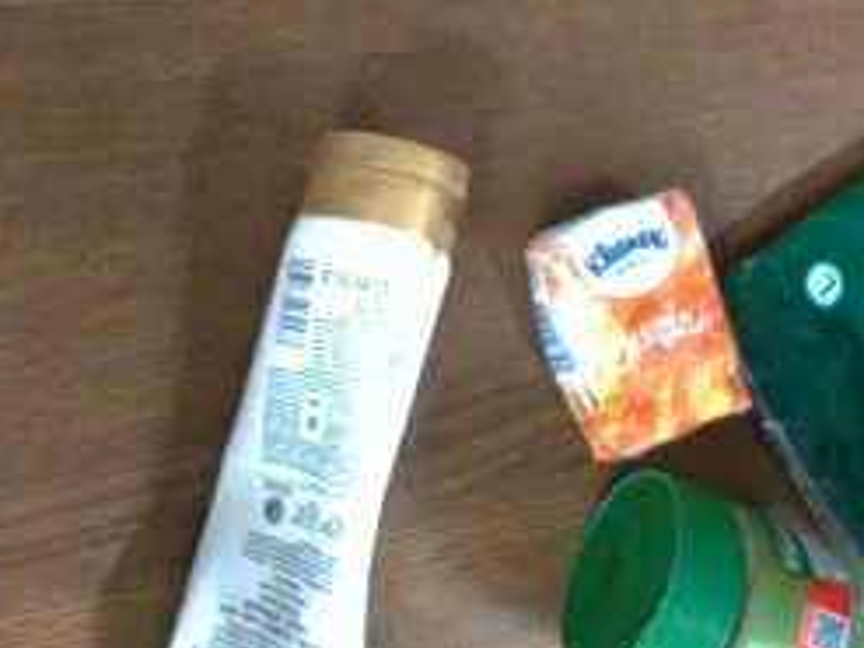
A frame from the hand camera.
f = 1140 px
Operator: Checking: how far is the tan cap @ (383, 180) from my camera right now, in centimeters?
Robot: 32.2 cm
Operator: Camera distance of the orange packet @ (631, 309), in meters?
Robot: 0.354 m
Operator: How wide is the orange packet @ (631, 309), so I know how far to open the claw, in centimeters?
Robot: 5.7 cm
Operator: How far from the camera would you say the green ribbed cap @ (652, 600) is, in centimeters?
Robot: 31.6 cm
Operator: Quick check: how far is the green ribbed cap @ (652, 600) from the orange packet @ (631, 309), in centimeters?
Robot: 8.7 cm
